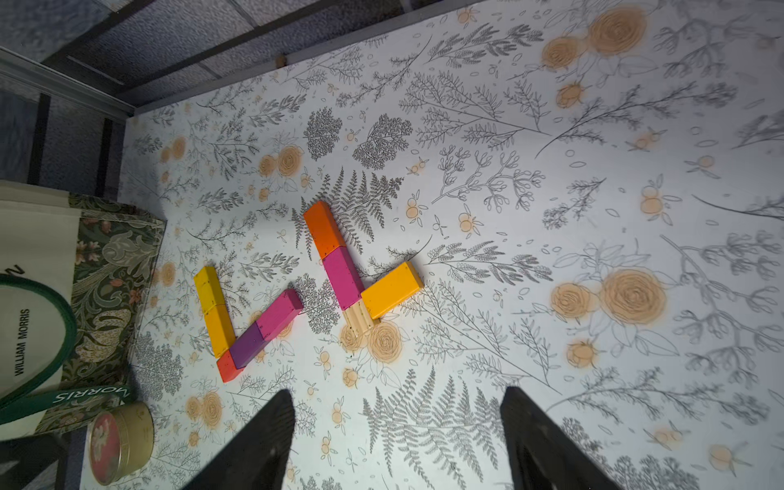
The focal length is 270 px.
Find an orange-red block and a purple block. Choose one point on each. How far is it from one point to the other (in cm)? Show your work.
Orange-red block: at (328, 239), depth ≈ 31.3 cm
Purple block: at (339, 264), depth ≈ 30.3 cm
Gap across the image ≈ 3.0 cm
Depth gap = 31.3 - 30.3 = 1.0 cm
Straight-line distance = √(gap across the image² + depth gap²) = √(3.0² + 1.0²) = 3.2 cm
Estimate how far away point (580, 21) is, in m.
0.243
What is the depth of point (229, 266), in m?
0.400
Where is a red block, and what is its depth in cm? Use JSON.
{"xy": [227, 368], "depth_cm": 36.0}
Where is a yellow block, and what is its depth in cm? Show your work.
Position in the image: (398, 284)
Edges: (366, 306), (416, 273)
Span in pixels = √((416 - 366)² + (306 - 273)²) = 60 px
True span ≈ 6.3 cm
Distance = focal length · true span / span in pixels = 270 · 6.3 / 60 = 28.4 cm
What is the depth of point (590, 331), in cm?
21.9
